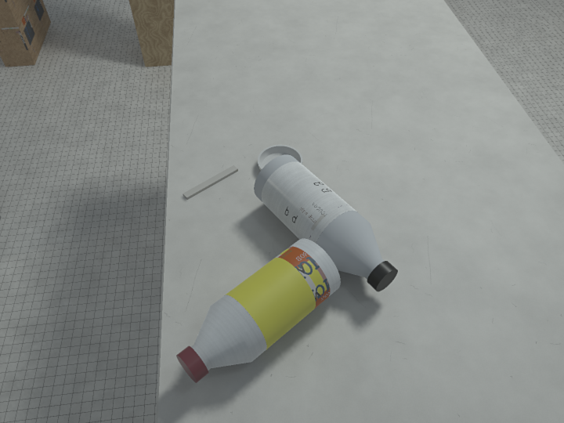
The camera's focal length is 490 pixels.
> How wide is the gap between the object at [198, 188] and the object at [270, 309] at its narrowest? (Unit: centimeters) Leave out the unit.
16.1
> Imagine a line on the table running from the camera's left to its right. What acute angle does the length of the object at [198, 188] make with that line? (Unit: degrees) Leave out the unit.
40
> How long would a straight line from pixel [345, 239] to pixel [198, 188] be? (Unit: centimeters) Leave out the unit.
21.6
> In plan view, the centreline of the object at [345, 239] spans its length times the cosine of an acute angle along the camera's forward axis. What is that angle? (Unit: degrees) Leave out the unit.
37
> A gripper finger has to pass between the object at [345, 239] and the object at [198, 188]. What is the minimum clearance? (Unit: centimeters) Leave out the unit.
6.6
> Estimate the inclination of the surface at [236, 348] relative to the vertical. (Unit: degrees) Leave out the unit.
31
